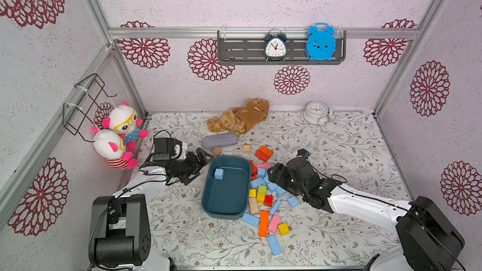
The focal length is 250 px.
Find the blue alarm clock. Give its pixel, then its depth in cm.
(321, 44), 91.6 cm
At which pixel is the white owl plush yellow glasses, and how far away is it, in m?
(123, 119), 0.954 m
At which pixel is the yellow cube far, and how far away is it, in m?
(284, 230), 0.856 m
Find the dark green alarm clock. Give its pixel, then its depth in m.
(275, 45), 0.917 m
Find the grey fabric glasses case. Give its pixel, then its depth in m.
(209, 140), 1.086 m
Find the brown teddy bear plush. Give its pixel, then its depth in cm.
(240, 120), 107.8 cm
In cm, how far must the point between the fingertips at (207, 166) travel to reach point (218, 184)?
10.6
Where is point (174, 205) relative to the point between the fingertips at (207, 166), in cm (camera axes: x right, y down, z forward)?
-12.3, 14.8, 0.9
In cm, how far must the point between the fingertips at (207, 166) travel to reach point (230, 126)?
19.9
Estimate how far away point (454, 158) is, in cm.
82.2
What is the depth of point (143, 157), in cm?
107.7
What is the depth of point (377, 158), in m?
1.07
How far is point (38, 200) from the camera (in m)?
0.66
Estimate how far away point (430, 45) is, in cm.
93.4
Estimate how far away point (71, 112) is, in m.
0.74
